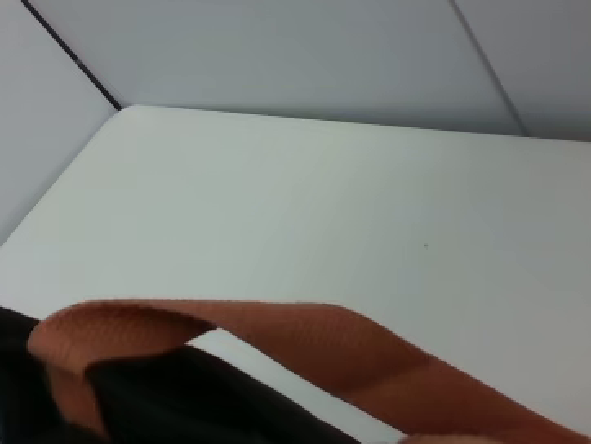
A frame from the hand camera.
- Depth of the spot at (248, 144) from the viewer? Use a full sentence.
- The spot at (248, 144) lies at roughly 0.688 m from the camera.
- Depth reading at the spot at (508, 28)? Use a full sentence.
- The spot at (508, 28) is at a depth of 0.487 m.
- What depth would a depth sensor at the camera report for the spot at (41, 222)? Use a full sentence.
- The z-distance from the camera to the spot at (41, 222) is 0.781 m.
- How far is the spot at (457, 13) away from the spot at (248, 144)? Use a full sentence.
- In the real scene, the spot at (457, 13) and the spot at (248, 144) are separated by 0.226 m, point to point.
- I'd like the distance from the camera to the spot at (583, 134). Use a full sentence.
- The image puts the spot at (583, 134) at a depth of 0.534 m.
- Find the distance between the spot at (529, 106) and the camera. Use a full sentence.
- From the lens, the spot at (529, 106) is about 0.536 m away.
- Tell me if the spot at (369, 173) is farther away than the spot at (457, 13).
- Yes
